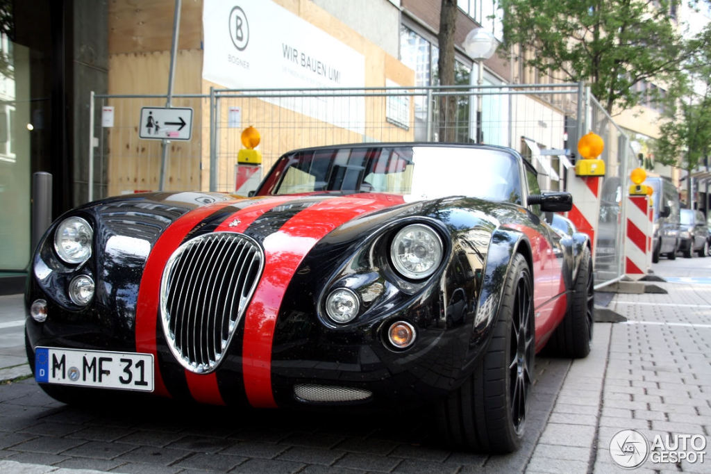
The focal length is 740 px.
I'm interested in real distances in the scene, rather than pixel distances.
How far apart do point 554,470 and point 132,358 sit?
62.2 inches

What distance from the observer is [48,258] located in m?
3.02

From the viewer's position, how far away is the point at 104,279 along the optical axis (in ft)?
9.34

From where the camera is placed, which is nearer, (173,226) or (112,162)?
(173,226)

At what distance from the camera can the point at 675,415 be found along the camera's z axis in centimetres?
357

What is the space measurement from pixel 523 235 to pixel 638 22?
69.6 feet

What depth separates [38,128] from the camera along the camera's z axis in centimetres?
928

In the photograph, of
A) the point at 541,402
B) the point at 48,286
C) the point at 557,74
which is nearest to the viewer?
the point at 48,286

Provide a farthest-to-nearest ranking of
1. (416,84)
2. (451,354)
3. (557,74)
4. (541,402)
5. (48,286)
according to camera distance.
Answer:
(557,74), (416,84), (541,402), (48,286), (451,354)

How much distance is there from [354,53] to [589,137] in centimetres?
828

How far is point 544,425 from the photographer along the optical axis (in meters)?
3.35

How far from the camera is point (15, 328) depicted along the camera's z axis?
5.89 metres

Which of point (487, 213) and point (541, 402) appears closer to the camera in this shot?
point (487, 213)

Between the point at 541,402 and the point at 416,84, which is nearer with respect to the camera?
the point at 541,402

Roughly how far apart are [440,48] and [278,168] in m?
8.58

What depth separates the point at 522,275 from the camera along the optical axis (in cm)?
299

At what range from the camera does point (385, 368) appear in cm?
245

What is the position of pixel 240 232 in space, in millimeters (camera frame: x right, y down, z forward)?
(-439, -17, 2838)

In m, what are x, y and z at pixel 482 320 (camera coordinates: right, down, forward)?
(0.44, 0.29, 2.55)

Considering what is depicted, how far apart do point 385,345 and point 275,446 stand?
76cm

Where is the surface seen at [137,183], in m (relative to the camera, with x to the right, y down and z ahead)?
(-2.76, -0.68, 9.41)

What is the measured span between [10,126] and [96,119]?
3.41ft

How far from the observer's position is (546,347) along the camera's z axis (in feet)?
16.8
